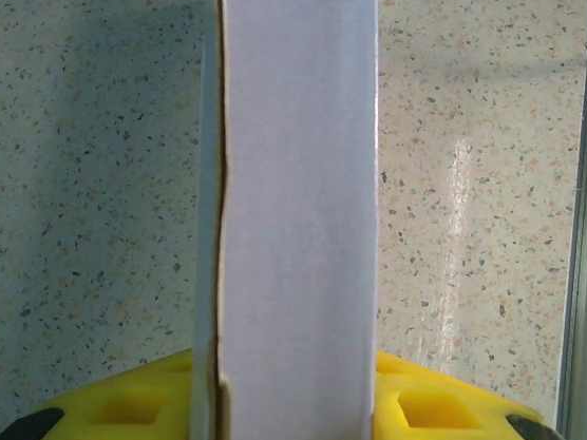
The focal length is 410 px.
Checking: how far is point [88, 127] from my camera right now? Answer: Its depth is about 20.1 cm.
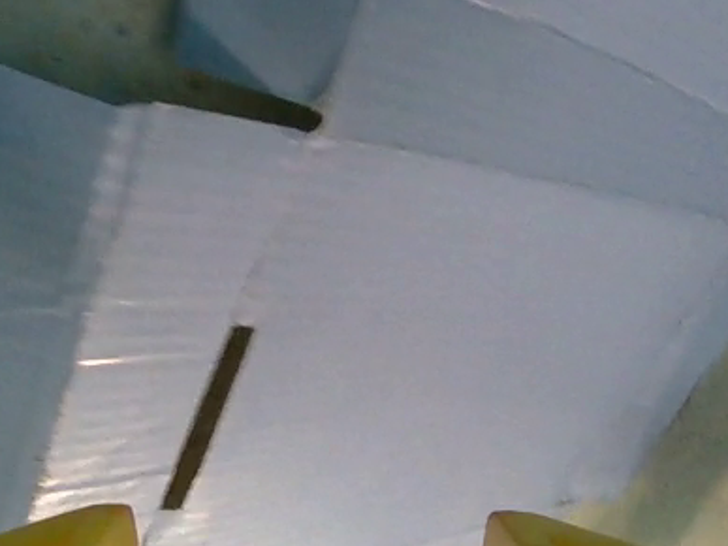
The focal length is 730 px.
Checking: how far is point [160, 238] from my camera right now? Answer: Its depth is about 12.3 cm.
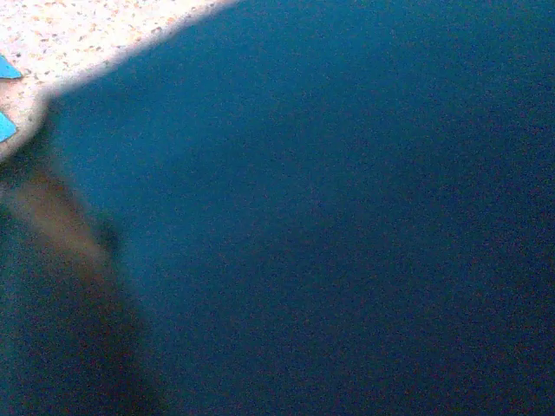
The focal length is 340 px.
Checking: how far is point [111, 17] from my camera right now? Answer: Its depth is about 18.2 cm.
